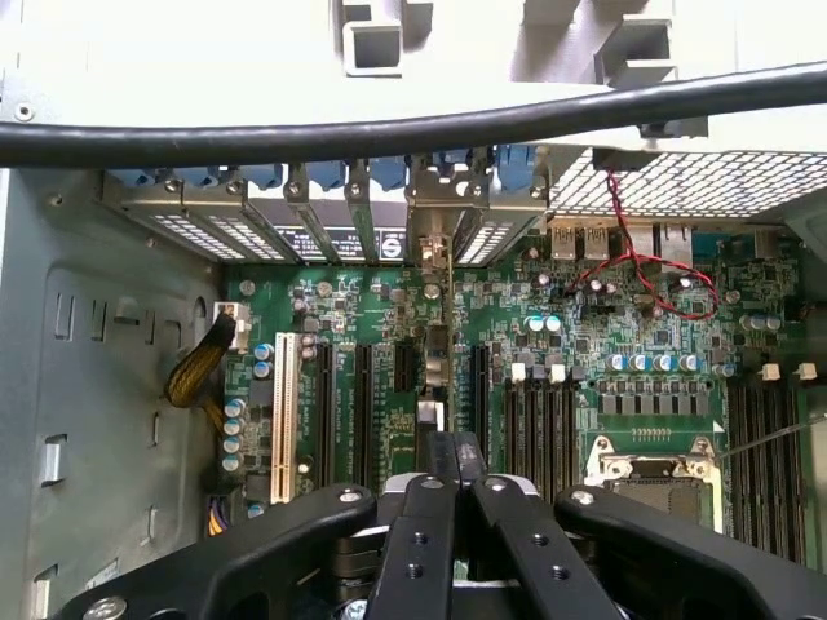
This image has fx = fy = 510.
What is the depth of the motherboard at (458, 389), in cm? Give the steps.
Actual span ≈ 31.2 cm
Opposite edges: (225, 381), (797, 401)
Span in the image = √((797 - 225)² + (401 - 381)²) = 572 px
Distance from the camera = focal length · actual span / span in the image = 510 · 31.2 / 572 = 27.8 cm
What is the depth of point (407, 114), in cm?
12.9
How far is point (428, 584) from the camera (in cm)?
7.6
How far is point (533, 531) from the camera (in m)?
0.091
